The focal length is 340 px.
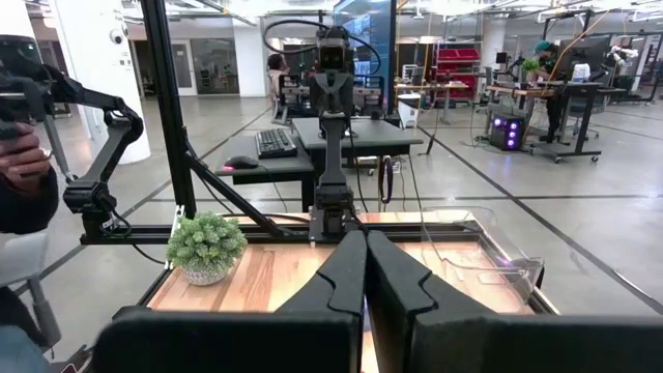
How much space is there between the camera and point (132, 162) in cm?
372.1

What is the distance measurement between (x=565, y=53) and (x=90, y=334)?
16.517 feet

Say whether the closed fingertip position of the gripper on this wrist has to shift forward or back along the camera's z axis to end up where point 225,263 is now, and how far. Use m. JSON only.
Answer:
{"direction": "forward", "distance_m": 0.547}

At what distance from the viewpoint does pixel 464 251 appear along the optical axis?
2.624 ft

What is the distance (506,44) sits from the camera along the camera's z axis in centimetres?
513.3

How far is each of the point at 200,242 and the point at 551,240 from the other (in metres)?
2.702

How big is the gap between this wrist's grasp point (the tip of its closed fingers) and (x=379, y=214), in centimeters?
87.6

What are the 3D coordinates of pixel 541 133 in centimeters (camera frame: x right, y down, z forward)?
(292.1, -76.0, 465.4)

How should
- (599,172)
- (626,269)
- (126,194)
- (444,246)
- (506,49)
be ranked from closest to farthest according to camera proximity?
(444,246)
(626,269)
(126,194)
(599,172)
(506,49)

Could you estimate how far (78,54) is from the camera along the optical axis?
11.023 feet

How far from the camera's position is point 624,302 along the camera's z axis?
75.21 inches

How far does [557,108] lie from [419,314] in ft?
16.945

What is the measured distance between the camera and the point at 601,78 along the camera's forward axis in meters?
3.828

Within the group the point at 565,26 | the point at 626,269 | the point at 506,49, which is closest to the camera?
the point at 626,269

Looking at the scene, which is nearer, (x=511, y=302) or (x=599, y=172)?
(x=511, y=302)

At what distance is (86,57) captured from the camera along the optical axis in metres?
3.394

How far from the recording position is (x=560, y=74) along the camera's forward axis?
3.988m

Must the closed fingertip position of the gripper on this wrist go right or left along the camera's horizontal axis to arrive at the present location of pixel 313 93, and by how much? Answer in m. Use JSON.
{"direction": "left", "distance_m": 0.042}

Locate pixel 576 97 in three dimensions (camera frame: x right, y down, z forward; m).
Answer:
(3.010, -1.103, 4.096)

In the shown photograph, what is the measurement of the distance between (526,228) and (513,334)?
3.084 metres

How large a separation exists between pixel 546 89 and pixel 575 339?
5006 millimetres

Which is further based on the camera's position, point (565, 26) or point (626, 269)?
point (565, 26)

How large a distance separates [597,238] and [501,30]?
378.5 cm

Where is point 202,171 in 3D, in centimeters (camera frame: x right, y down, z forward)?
(-29.9, -3.7, 77.6)

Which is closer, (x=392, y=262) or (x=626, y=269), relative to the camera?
(x=392, y=262)

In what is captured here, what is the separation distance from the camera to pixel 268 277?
715mm

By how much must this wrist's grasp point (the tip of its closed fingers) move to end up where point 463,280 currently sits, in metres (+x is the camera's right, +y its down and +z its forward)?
(0.264, 0.175, 0.589)
